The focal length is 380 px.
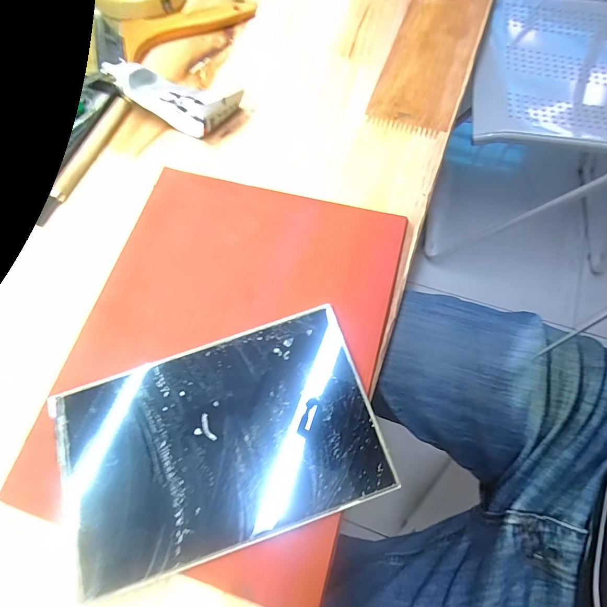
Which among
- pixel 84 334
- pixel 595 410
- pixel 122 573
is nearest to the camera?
pixel 122 573

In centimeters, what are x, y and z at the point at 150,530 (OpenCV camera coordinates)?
(-8.3, 12.3, 20.7)

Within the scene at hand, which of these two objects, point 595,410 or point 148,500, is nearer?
point 148,500

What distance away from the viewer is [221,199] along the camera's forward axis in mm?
287

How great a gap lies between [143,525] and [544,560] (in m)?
0.332

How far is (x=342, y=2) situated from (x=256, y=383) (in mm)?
367

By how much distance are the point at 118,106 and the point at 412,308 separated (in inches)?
12.60

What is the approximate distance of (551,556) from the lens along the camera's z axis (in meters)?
0.323

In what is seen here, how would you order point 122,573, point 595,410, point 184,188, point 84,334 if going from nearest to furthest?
point 122,573
point 84,334
point 184,188
point 595,410

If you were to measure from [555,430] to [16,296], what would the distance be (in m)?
0.460

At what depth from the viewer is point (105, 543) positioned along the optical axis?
205 millimetres

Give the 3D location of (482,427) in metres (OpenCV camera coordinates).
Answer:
(0.172, 0.119, 0.367)

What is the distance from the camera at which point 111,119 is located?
0.321 m

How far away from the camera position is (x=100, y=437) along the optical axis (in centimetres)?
22.7

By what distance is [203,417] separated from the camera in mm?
228

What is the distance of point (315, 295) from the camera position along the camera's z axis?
0.257 m

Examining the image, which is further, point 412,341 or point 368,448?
point 412,341

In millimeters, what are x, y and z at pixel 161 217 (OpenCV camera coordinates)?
(-106, -64, 285)

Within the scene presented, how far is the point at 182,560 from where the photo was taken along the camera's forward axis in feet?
0.665

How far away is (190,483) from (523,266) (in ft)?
3.751

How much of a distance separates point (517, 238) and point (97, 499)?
1.119 metres

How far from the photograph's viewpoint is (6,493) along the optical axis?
0.224 meters

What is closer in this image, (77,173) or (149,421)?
(149,421)
